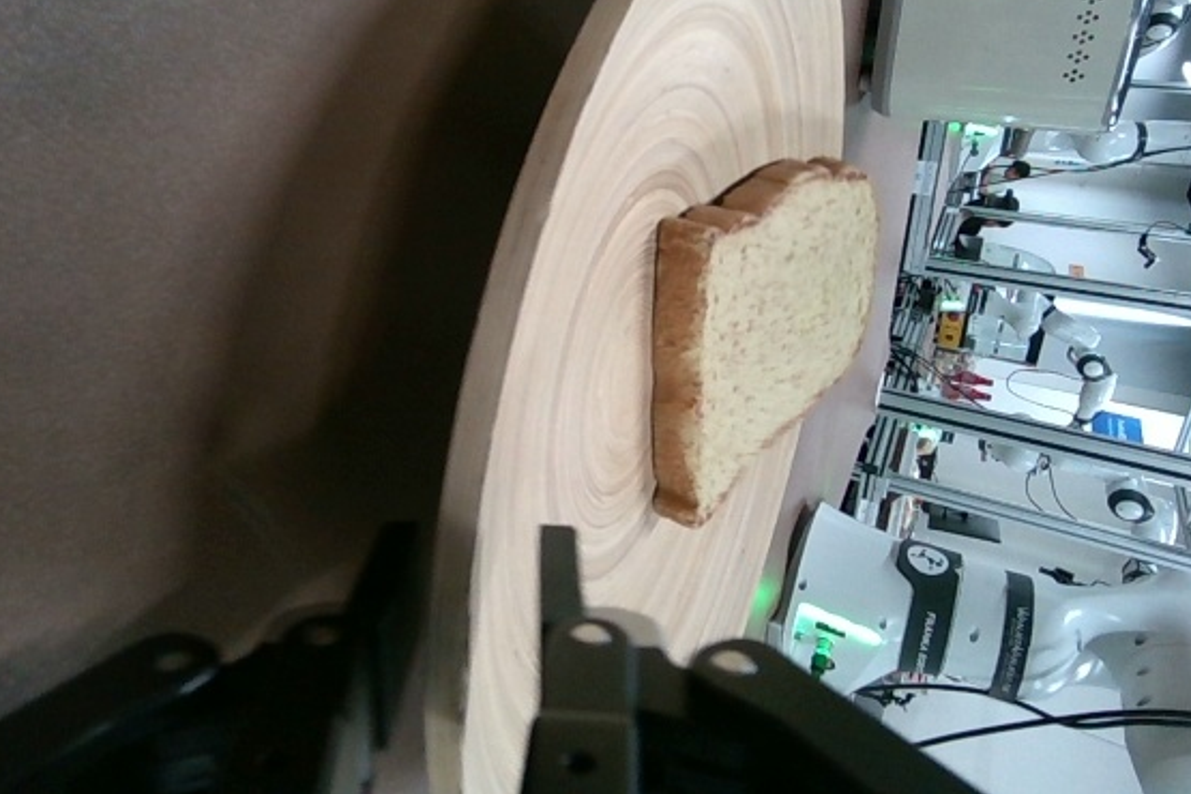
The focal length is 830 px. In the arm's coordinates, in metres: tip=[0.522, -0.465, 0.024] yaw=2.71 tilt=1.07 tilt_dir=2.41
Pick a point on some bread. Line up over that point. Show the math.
Bread: pixel (769, 269)
Where the gripper would land: (355, 556)
Gap right in the image ≈ 0.180 m
Gap up in the image ≈ 0.018 m
Image right, in the arm's axes = (cos(yaw), sin(yaw)) = (cos(2.71), sin(2.71)) = (-0.908, 0.418)
Image up, in the arm's axes = (-sin(yaw), cos(yaw)) = (-0.418, -0.908)
Move = gap right * image right + gap up * image up = 0.180 * (-0.908, 0.418) + 0.018 * (-0.418, -0.908) = (-0.171, 0.059) m
Target = tip + move = (0.522, -0.465) + (-0.171, 0.059) = (0.351, -0.406) m
Distance to move = sqrt((-0.171)^2 + 0.059^2) = 0.181 m
Lined up already (within 0.02 m)? 0.181 >= 0.02, so no
